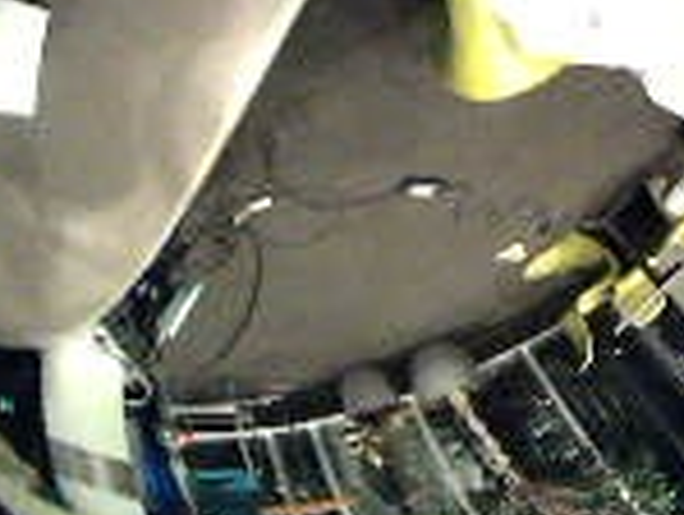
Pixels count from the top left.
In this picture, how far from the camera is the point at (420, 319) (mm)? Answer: 2467 millimeters
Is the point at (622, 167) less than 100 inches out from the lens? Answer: yes
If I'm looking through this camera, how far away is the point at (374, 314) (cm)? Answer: 221.1 centimeters
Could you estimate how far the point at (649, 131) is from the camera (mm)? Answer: 1433 millimeters
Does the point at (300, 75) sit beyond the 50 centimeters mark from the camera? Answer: yes
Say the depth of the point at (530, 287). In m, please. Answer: 2.667 meters
